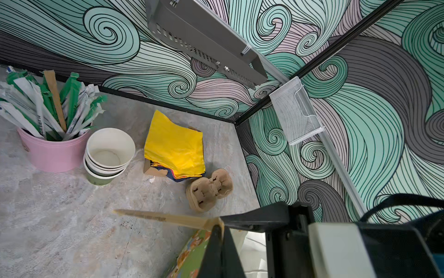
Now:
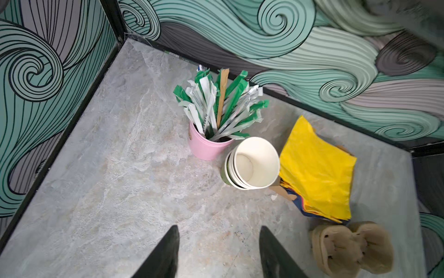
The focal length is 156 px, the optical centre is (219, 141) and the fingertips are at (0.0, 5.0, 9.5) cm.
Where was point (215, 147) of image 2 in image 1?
[65, 148]
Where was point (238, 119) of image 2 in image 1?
[82, 116]
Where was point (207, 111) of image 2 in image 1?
[38, 112]
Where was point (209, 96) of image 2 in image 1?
[35, 96]
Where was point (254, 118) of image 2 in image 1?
[96, 111]
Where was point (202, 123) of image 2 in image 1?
[36, 127]
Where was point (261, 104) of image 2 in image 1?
[99, 99]
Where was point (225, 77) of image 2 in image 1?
[52, 78]
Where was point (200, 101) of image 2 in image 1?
[26, 104]
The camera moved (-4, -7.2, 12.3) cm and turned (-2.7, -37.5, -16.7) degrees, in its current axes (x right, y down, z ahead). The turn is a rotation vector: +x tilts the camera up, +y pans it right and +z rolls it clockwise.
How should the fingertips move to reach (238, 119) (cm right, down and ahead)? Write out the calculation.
In image 1: (82, 116)
Lens distortion: small
Corrected for the turn = (82, 116) rotated by (2.7, 37.5, 16.7) degrees = (217, 98)
Disparity in x = 217 − 238 = -21 px
Pixels from centre = 217 − 219 = -2 px
Depth = (focal length × move right − pixels from centre × move ahead) / disparity = (156 × (-4) − (-2) × 12.3) / (-21) = (-624 − (-24.6)) / (-21) = -599.4 / (-21) = 28.5 cm
Right of the camera ≈ 3.5 cm
Down from the camera ≈ -3.8 cm
Offset = (right, down, depth) − fingertips = (3.5, -3.8, 28.5) − (0.0, 5.0, 9.5) = (3.5, -8.8, 19.0) cm
Would closing now pinch that exact spot? no
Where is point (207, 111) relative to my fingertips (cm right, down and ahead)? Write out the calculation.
In image 1: (38, 112)
Lens distortion: small
Corrected for the turn = (38, 112) rotated by (2.7, 37.5, 16.7) degrees = (195, 92)
Disparity in y = 92 − 111 = -19 px
Pixels from centre = 92 − 141 = -49 px
Depth = (focal length × move down − pixels from centre × move ahead) / disparity = (156 × (-7.2) − (-49) × 12.3) / (-19) = (-1123.2 − (-602.7)) / (-19) = -520.5 / (-19) = 27.4 cm
Right of the camera ≈ -2.1 cm
Down from the camera ≈ -5.0 cm
Offset = (right, down, depth) − fingertips = (-2.1, -5.0, 27.4) − (0.0, 5.0, 9.5) = (-2.1, -10.0, 17.9) cm
Would closing now pinch that exact spot? no
